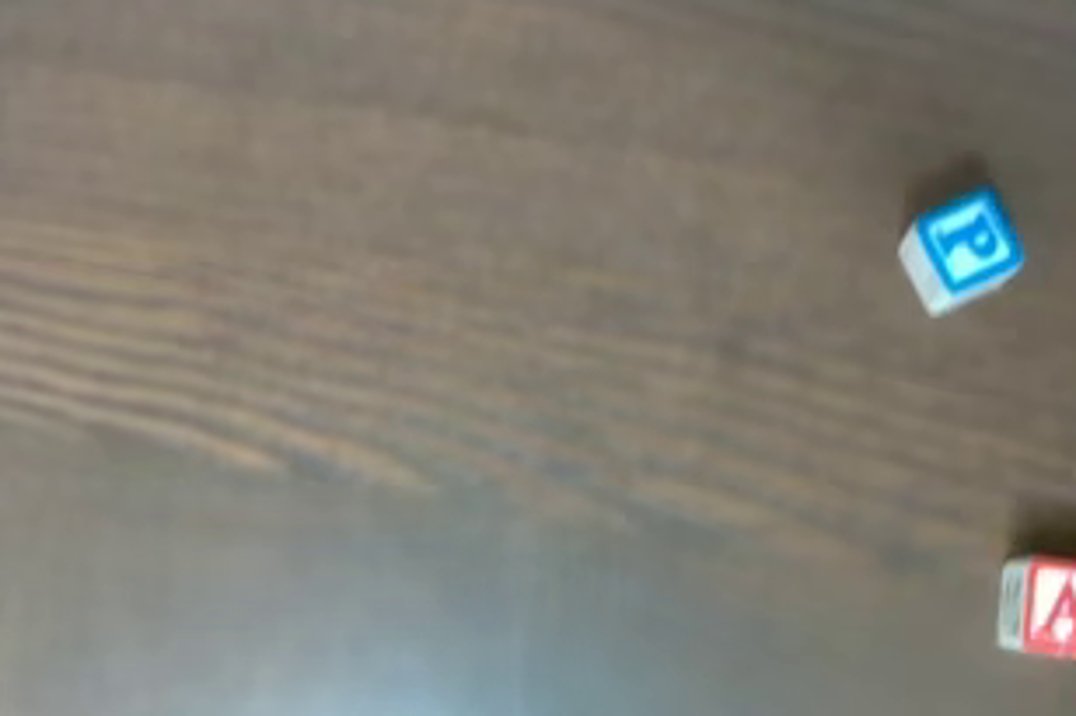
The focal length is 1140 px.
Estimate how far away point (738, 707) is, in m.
0.406
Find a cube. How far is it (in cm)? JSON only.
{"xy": [1056, 595], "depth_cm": 37.6}
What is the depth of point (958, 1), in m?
0.433
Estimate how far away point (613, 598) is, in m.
0.413
